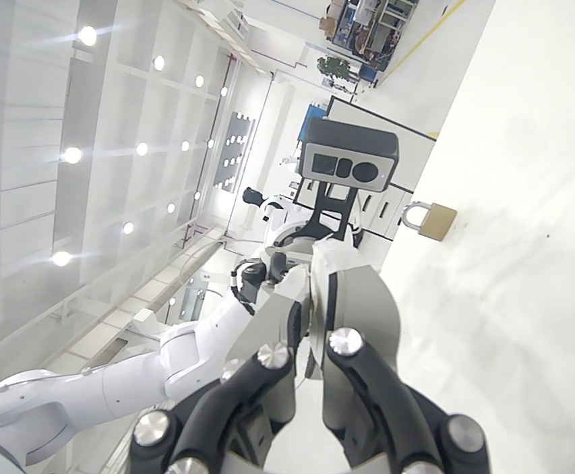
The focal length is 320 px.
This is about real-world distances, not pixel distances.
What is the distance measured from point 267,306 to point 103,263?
18.470ft

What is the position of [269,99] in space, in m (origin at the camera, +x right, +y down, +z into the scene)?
(-0.339, -2.650, 6.423)

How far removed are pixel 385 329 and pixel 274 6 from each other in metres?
6.302

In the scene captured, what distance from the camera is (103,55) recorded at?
12.620ft

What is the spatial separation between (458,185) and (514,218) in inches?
5.77

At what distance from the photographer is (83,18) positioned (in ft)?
11.441

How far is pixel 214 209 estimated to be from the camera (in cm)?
678.3

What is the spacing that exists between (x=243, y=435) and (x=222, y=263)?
6528 millimetres

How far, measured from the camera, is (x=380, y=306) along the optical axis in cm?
9.7

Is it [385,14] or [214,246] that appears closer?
[385,14]

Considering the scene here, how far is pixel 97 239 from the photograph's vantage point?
4671 millimetres

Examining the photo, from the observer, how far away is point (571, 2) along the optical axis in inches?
12.64

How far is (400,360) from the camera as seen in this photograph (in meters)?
0.424

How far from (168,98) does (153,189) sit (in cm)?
149.5

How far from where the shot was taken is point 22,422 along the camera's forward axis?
43.1 centimetres

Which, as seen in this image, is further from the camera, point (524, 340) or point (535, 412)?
point (524, 340)

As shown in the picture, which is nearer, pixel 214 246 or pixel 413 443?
pixel 413 443

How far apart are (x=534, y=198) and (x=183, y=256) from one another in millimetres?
6724

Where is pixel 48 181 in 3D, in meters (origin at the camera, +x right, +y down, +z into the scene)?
(-2.765, -0.648, 3.687)

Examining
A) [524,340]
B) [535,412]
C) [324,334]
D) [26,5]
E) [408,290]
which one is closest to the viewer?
[324,334]

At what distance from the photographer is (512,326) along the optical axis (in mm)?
256

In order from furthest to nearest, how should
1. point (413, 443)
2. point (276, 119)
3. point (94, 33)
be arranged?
point (276, 119) > point (94, 33) > point (413, 443)

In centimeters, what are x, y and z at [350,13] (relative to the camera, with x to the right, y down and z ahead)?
(102.7, -366.4, 546.7)
